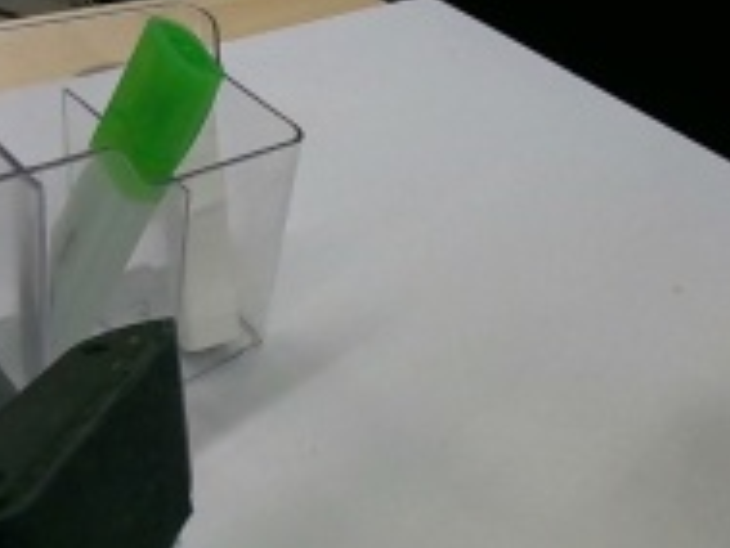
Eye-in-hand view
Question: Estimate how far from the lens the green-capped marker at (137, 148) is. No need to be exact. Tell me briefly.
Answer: 0.22 meters or so.

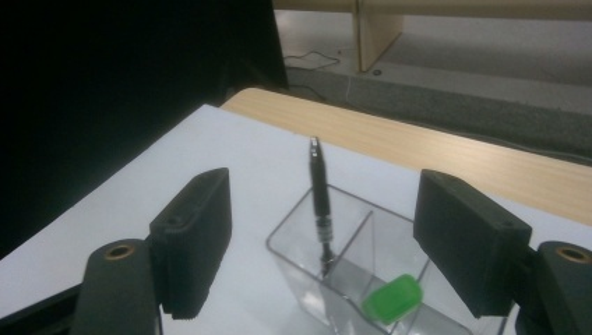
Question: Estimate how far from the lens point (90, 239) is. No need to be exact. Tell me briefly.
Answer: 0.35 meters or so.

